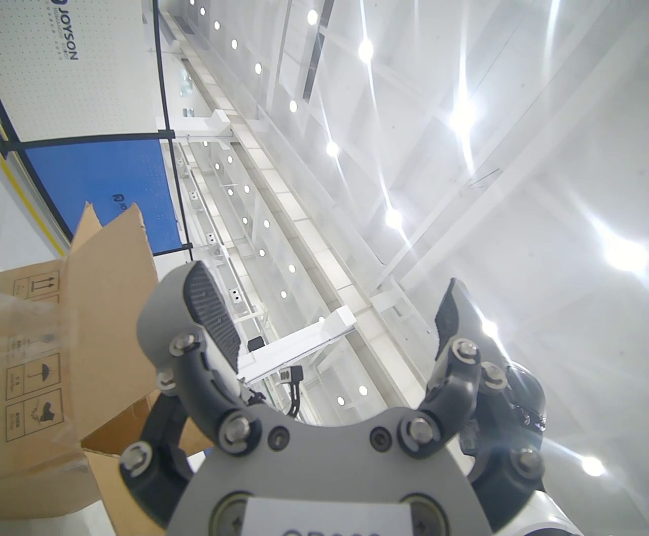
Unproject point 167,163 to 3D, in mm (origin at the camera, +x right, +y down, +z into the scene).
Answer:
(-1497, -952, 2152)

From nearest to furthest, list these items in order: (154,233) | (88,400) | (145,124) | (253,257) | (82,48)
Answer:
(88,400) < (82,48) < (145,124) < (154,233) < (253,257)

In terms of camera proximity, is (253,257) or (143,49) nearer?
(143,49)

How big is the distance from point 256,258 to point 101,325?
707.3cm

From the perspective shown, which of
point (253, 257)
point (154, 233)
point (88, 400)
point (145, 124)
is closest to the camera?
point (88, 400)

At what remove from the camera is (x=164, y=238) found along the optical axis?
268.7 cm

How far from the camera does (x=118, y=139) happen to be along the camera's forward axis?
1.828 metres

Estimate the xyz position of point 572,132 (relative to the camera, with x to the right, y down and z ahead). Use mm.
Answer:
(2015, -1127, 1837)

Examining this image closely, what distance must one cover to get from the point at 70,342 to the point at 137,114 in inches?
94.05

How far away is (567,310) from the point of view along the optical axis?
7.550 feet

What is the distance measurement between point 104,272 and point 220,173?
8.028 meters

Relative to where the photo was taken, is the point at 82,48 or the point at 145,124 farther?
the point at 145,124

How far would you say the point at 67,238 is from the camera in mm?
2191

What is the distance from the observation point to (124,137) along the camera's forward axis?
1.835 m

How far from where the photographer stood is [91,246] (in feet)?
0.918

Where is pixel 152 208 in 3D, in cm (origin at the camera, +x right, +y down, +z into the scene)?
(-178.7, -59.3, 235.5)

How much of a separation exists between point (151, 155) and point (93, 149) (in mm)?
414

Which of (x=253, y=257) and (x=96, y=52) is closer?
(x=96, y=52)

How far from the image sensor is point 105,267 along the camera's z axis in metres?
0.258

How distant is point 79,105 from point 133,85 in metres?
0.409

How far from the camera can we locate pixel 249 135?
5.817m

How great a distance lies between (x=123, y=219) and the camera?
28.3 cm

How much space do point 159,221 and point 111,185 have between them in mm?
542
